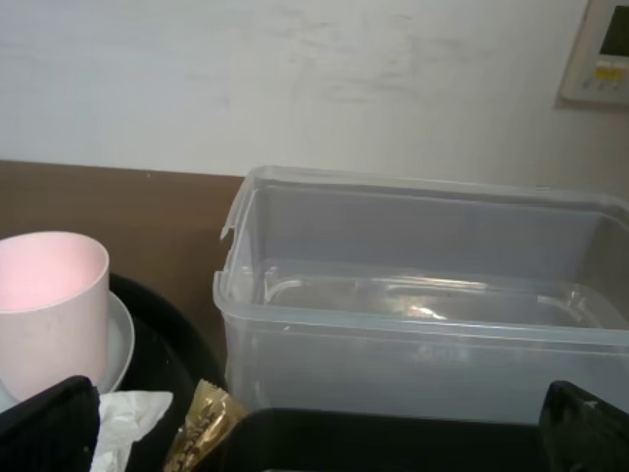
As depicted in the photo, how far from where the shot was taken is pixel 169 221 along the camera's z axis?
496 millimetres

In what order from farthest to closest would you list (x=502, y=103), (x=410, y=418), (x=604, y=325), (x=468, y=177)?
(x=468, y=177)
(x=502, y=103)
(x=604, y=325)
(x=410, y=418)

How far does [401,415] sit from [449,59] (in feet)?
1.446

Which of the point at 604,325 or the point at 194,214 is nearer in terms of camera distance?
the point at 604,325

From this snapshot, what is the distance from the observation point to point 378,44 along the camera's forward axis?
54.4cm

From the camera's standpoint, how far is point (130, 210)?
51.1 cm

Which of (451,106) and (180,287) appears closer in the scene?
(180,287)

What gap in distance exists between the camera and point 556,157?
0.620 meters

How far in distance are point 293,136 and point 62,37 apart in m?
0.291

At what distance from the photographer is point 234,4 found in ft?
1.702

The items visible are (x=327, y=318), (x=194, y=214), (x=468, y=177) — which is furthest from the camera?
(x=468, y=177)

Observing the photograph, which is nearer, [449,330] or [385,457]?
[449,330]

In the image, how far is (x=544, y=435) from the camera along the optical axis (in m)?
0.094

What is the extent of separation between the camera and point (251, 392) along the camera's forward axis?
26.2 cm

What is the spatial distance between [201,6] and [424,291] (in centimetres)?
39.6

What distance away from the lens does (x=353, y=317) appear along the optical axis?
0.747ft

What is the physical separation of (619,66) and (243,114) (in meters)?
0.468

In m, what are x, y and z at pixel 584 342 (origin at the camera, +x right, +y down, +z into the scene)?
(0.136, 0.054, 0.231)

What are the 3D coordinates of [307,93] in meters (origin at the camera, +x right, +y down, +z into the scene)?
(-0.009, -0.177, 0.571)

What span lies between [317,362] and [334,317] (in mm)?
34

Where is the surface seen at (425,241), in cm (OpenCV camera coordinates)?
(10.0, 0.5, 41.6)

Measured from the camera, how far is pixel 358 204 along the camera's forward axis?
1.289 ft

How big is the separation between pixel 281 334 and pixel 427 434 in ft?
0.350
